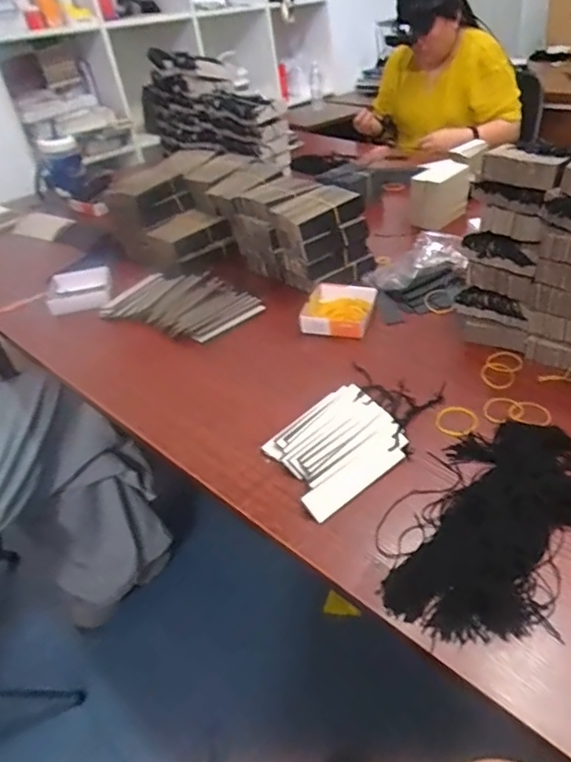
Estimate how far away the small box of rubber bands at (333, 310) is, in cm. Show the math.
Endpoints: (300, 311), (373, 310)
True size: about 11.9 cm
Size in the image = sqrt((373 - 300)^2 + (311 - 310)^2) = 73 px
Focal length: about 560 px
Distance = focal length * true size / size in the image = 560 * 11.9 / 73 = 91.3 cm
